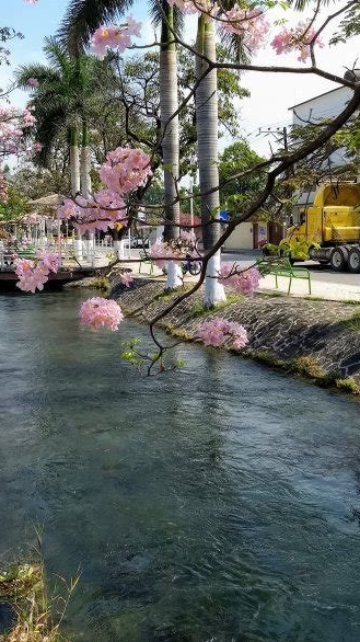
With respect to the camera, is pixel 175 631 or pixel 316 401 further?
pixel 316 401

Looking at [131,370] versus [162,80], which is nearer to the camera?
[131,370]

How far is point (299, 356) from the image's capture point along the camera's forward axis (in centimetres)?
1208

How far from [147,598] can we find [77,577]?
0.61m

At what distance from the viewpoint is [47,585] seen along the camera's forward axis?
198 inches

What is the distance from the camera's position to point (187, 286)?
17386 mm

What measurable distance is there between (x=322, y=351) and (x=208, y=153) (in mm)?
6512

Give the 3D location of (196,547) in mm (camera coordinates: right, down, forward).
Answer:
(142, 1995, 5635)

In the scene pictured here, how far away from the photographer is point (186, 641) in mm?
4429

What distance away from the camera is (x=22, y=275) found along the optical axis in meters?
4.29

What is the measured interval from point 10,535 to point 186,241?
10.7 feet

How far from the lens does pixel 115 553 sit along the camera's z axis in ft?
18.1

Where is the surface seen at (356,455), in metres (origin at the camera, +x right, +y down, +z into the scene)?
(2.13, 1.62, 7.74)

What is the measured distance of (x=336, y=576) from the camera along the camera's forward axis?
5181 millimetres

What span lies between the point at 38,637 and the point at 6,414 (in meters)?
5.94

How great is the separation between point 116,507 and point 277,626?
2.23 meters

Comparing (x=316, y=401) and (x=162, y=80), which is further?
(x=162, y=80)

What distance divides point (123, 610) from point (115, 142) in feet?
105

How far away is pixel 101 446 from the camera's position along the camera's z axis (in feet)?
26.7

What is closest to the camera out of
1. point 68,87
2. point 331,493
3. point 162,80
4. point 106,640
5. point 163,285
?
point 106,640

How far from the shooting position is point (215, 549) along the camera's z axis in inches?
221

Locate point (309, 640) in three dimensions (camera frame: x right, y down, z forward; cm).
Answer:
(89, 220, 446)

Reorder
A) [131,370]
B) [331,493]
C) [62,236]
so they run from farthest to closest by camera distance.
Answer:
1. [62,236]
2. [131,370]
3. [331,493]
